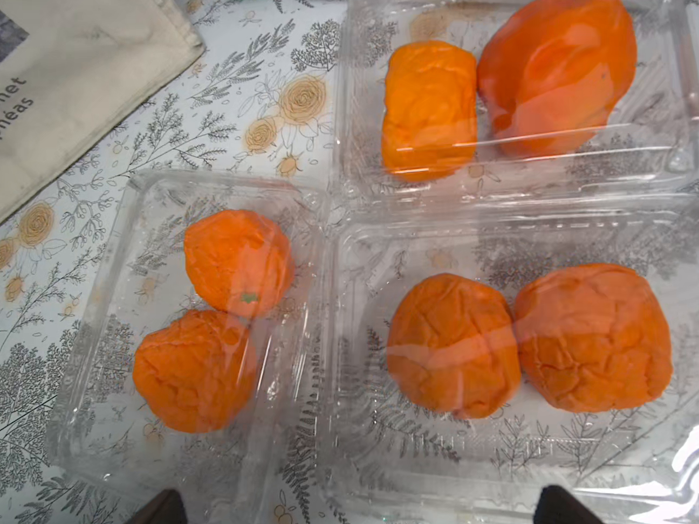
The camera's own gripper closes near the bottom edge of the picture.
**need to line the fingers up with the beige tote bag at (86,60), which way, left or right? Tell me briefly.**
Hmm, left.

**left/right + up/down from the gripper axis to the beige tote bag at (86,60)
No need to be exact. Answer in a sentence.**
Shift 0.21 meters to the left and 0.11 meters up.

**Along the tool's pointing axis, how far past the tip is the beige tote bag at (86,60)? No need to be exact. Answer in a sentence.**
That'd be 0.27 meters.

